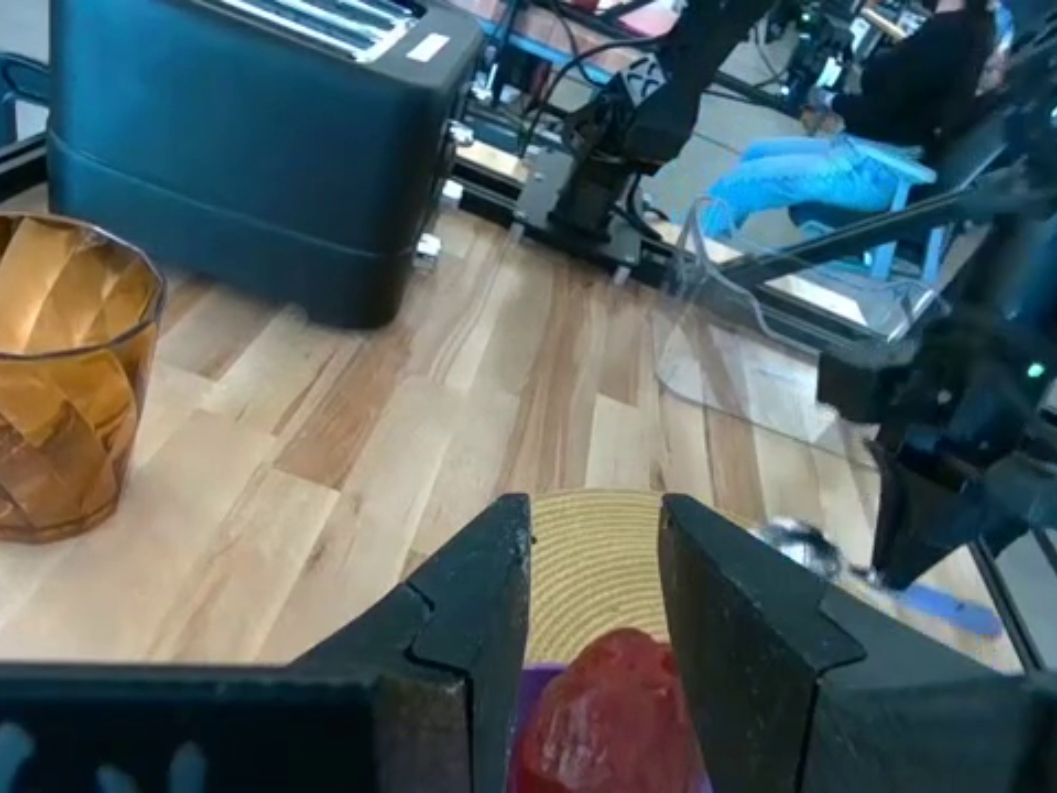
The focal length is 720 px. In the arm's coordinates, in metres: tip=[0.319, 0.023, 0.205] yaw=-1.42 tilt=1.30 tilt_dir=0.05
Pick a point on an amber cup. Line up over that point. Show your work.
Amber cup: pixel (14, 298)
Spot straight below the gripper: below the image
Offset right in the image ≈ -0.195 m
Offset up in the image ≈ 0.185 m
Image right, in the arm's axes = (cos(yaw), sin(yaw)) = (cos(-1.42), sin(-1.42)) = (0.150, -0.989)
Image up, in the arm's axes = (-sin(yaw), cos(yaw)) = (0.989, 0.150)
Move = offset right * image right + offset up * image up = -0.195 * (0.150, -0.989) + 0.185 * (0.989, 0.150) = (0.154, 0.221) m
Target = tip + move = (0.319, 0.023) + (0.154, 0.221) = (0.473, 0.244) m
Distance to move = sqrt(0.154^2 + 0.221^2) = 0.269 m
Lined up to begin with (within 0.02 m)? 0.269 >= 0.02, so no
